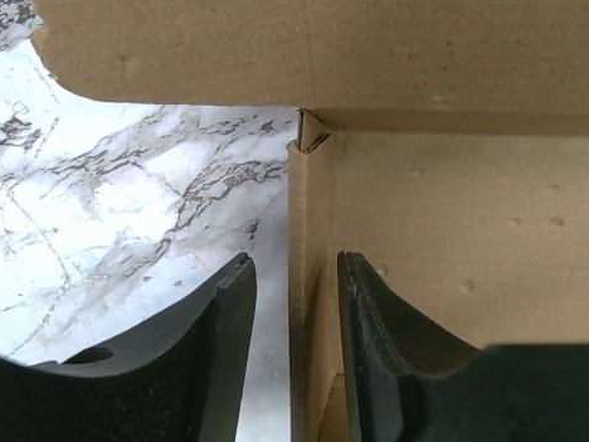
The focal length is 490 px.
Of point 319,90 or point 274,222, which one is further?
point 274,222

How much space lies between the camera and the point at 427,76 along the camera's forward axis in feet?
0.303

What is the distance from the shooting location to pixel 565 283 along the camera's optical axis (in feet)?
0.533

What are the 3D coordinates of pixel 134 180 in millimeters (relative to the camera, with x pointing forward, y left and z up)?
(173, 55, 14)

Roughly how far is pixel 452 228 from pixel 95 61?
118 millimetres

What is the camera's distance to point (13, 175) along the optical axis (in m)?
0.171

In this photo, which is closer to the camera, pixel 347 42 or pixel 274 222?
pixel 347 42

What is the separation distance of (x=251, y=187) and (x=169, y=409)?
11.5cm

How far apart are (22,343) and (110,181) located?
65 millimetres

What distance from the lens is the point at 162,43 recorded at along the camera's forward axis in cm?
9.4

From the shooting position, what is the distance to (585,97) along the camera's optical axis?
9.3 cm

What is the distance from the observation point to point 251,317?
5.34 inches

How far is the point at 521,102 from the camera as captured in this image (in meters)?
0.095

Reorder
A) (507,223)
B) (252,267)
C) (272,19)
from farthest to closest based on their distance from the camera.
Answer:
(507,223) > (252,267) > (272,19)

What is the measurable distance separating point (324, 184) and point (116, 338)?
8.1 centimetres

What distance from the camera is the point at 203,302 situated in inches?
4.04

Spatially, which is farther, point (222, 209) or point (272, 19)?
point (222, 209)

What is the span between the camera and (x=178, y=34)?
9.3 centimetres

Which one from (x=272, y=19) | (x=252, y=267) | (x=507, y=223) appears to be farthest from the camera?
(x=507, y=223)

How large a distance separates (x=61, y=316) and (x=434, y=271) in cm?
13.1

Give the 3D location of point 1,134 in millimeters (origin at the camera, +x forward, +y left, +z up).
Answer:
(169, 99, 29)

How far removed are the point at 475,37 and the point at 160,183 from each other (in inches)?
4.69

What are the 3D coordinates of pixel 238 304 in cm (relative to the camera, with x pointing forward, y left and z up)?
(11.6, 1.3, -1.9)
